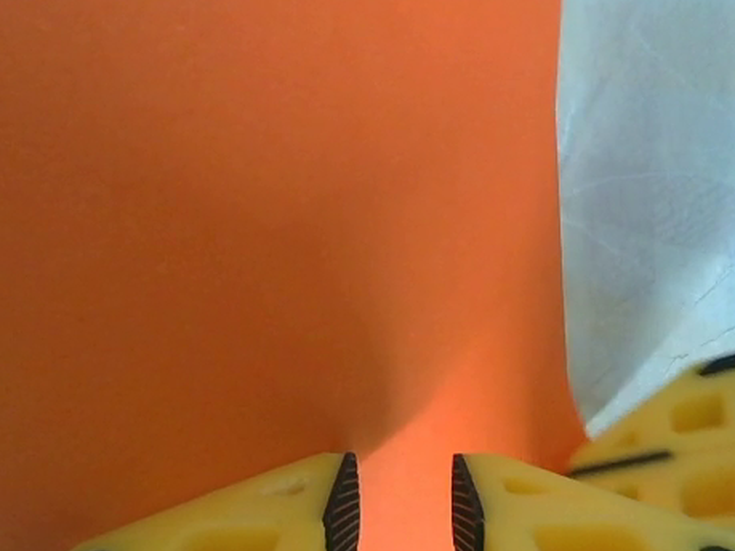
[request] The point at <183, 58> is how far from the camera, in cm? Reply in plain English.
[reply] It's 6.2 cm away.
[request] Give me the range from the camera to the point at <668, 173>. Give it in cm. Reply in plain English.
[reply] Estimated at 13.8 cm.
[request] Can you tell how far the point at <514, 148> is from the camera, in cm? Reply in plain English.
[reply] Estimated at 10.0 cm.
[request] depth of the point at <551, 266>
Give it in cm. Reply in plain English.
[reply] The point at <551, 266> sits about 11.7 cm away.
